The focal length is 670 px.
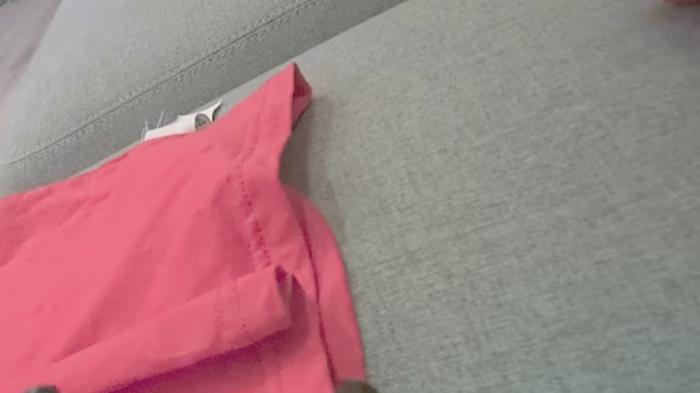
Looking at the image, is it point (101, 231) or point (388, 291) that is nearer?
point (388, 291)

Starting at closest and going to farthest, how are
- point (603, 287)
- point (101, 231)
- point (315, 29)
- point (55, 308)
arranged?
point (603, 287), point (55, 308), point (101, 231), point (315, 29)

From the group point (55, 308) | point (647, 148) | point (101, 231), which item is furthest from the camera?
point (101, 231)

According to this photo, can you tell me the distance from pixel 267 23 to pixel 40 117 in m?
0.218

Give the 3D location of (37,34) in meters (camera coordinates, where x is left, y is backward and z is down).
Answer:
(1.192, -2.575, -0.640)

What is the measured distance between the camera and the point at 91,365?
0.568 feet

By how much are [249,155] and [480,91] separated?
0.252ft

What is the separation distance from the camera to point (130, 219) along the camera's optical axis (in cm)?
25.0

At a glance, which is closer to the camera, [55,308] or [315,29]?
[55,308]

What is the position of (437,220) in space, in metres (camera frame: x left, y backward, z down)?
(-0.023, -0.199, 0.007)

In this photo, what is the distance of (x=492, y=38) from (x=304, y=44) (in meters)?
0.279

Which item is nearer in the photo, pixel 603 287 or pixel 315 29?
pixel 603 287

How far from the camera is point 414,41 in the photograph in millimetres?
305

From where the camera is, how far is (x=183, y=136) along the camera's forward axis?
0.295 meters

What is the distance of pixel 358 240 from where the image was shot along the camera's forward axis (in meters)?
0.204

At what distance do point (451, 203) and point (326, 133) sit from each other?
0.075 meters

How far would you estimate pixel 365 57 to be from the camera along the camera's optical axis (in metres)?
0.314

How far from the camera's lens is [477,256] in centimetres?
18.3

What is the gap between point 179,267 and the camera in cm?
20.7

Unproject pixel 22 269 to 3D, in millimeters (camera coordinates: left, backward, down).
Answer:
(137, -264, 28)

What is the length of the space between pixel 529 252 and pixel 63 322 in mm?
146

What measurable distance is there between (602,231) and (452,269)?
0.034 m

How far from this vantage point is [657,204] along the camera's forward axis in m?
0.178
